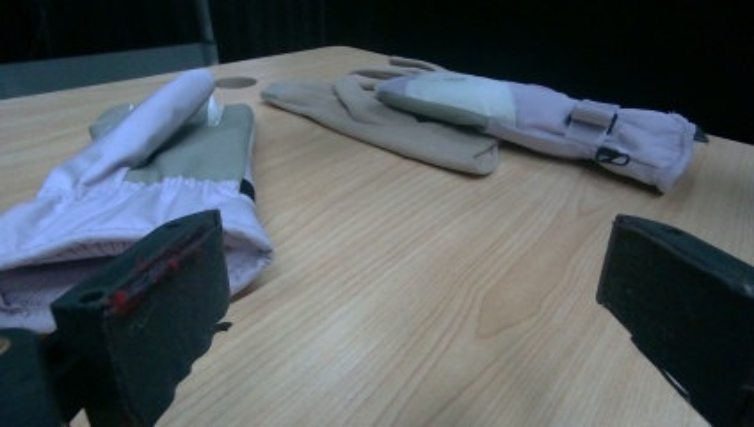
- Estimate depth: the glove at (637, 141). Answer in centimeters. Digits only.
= 26.3
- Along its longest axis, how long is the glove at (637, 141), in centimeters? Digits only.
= 21.3
